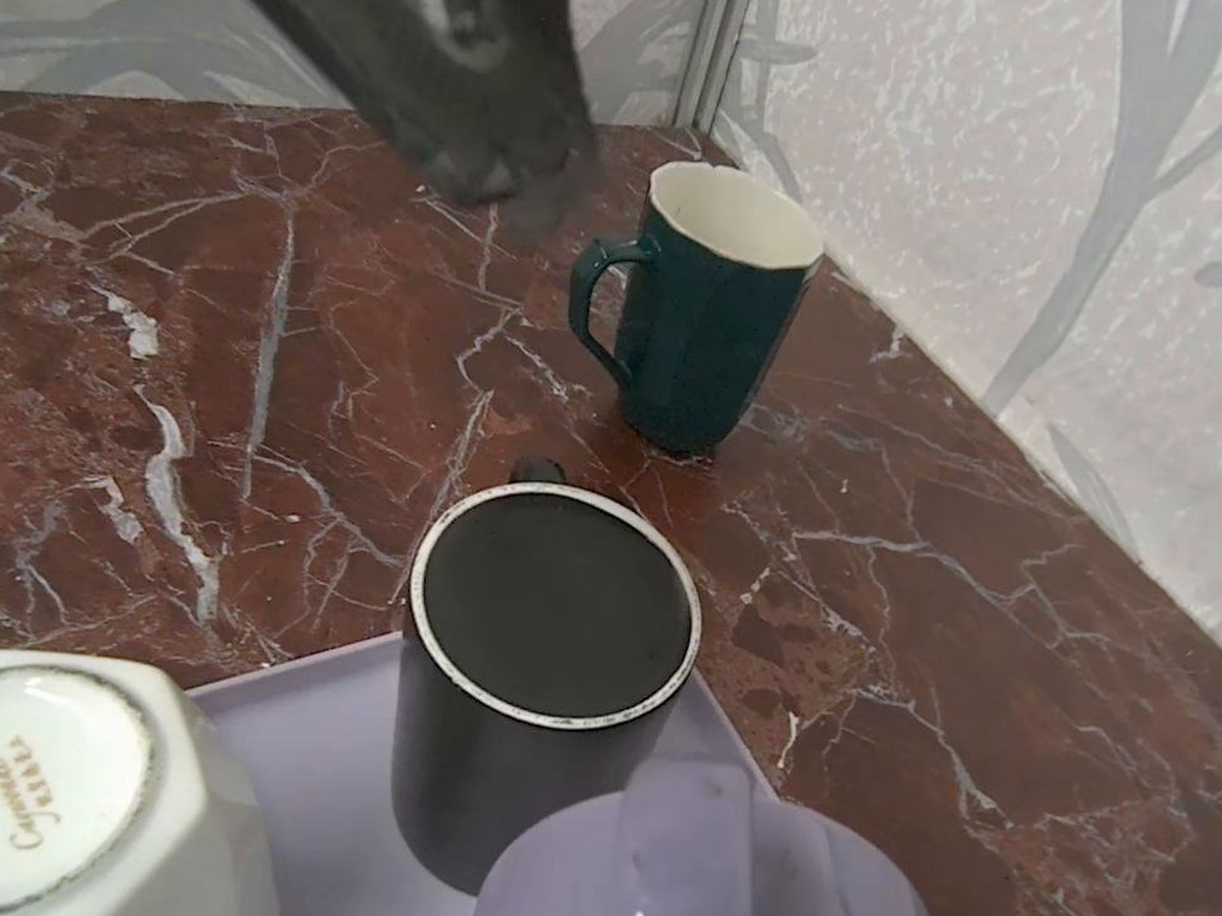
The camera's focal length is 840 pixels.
Input: What is the depth value of the black mug at <551, 637>?
Output: 8.7 inches
Input: How much is the width of the dark green mug at <712, 325>?
Output: 3.8 inches
Input: Estimate how far from the lens the dark green mug at <712, 325> is.
Output: 14.8 inches
